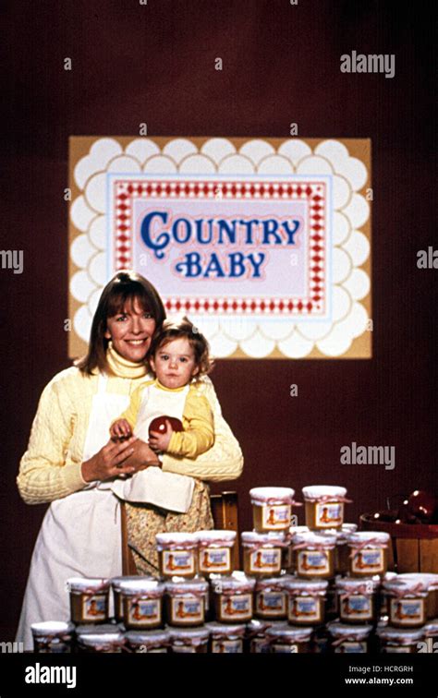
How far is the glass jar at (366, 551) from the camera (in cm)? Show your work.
Edges: (369, 531), (369, 576)
Physical size: about 15.5 cm
Size in the image = 576 - 531 = 45 px
Focal length: about 1230 px
Distance from the camera = focal length * physical size / size in the image = 1230 * 15.5 / 45 = 423.7 cm
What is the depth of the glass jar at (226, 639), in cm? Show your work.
Edges: (206, 626), (246, 626)
Physical size: about 13.5 cm
Size in the image = 246 - 206 = 40 px
Distance from the camera = focal length * physical size / size in the image = 1230 * 13.5 / 40 = 415.1 cm
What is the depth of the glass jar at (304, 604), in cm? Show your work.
Edges: (306, 579), (306, 625)
Physical size: about 15.9 cm
Size in the image = 625 - 579 = 46 px
Distance from the camera = focal length * physical size / size in the image = 1230 * 15.9 / 46 = 425.2 cm
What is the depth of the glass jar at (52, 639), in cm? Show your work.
Edges: (31, 634), (74, 634)
Physical size: about 14.6 cm
Size in the image = 74 - 31 = 43 px
Distance from the camera = focal length * physical size / size in the image = 1230 * 14.6 / 43 = 417.6 cm
